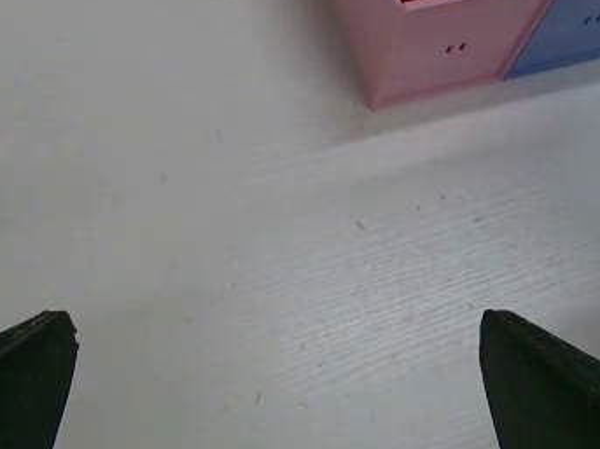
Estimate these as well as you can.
Which one is closer up, point (366, 318) or point (147, 0)?
Point (366, 318)
Estimate how far point (277, 243) lies from point (541, 156) in the physical scene. (in inches)
5.6 inches
Estimate how far point (523, 416) lies from point (147, 0) in the physical scene. (in inches)
12.1 inches
how far is point (544, 182) from point (275, 65) in real life
(in inches)
5.8 inches
Range to point (523, 416)? (in inches)
4.7 inches
In this picture, how far from the camera is point (541, 156)? (in inches)
13.6 inches
What distance is point (544, 182) from the camera at? (in inches)
13.3 inches
